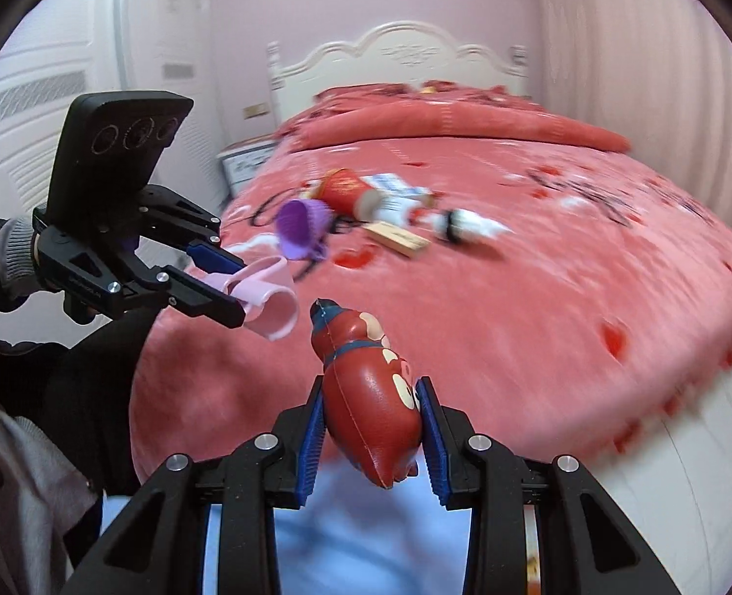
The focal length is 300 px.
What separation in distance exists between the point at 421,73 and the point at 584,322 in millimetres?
2186

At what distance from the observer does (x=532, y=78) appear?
1.680 metres

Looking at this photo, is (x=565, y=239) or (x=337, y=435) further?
(x=565, y=239)

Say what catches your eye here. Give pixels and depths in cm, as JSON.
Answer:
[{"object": "purple cup", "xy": [301, 227], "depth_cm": 36.9}, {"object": "red carton", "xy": [342, 191], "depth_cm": 40.5}, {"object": "light blue bag", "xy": [369, 555], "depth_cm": 11.9}, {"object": "red squishy toy", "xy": [369, 394], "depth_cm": 9.5}]

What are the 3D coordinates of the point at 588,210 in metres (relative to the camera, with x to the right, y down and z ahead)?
(0.414, -0.168, 0.436)

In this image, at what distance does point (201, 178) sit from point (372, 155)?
1.211m

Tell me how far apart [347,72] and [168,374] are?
7.061 feet

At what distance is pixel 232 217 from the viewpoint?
1.633 ft

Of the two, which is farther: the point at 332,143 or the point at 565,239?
the point at 332,143

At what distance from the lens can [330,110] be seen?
1.141 m

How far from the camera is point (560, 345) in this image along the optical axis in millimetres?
233

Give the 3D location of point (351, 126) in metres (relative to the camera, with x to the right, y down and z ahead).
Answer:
(-0.049, -0.570, 0.897)

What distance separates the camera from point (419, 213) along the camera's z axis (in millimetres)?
401

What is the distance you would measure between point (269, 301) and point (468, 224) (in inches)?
9.63

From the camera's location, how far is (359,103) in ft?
3.793

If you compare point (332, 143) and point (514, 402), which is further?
point (332, 143)

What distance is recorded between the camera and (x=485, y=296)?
0.275 m

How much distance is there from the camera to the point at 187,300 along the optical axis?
13.6cm
